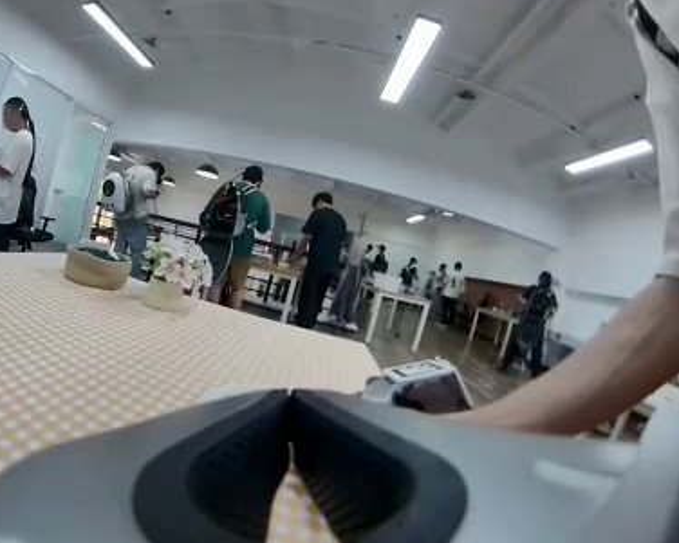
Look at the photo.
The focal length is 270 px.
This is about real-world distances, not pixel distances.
distance point (85, 217) to point (472, 356): 6.6 metres
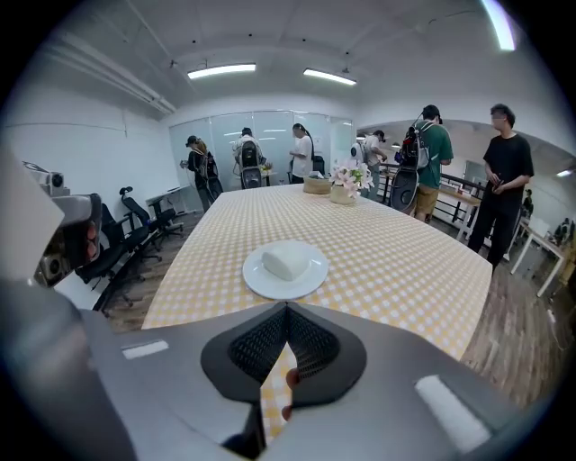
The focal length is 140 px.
distance point (226, 202) to point (329, 238): 0.6 metres
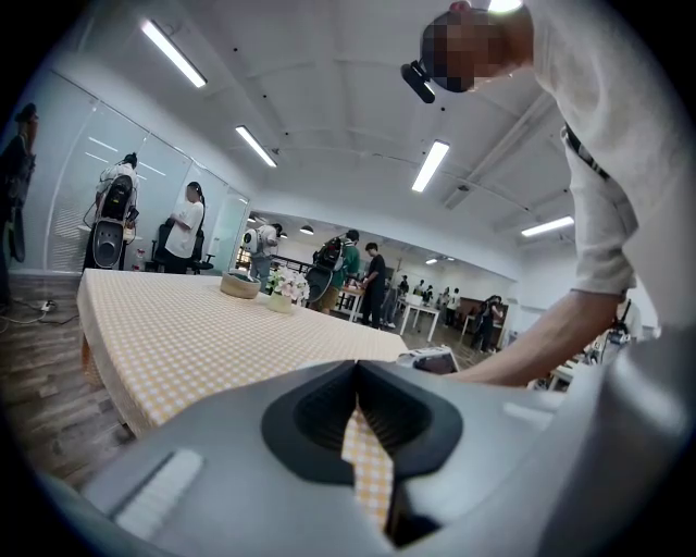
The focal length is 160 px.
distance point (285, 230) to point (368, 136): 3.9 metres
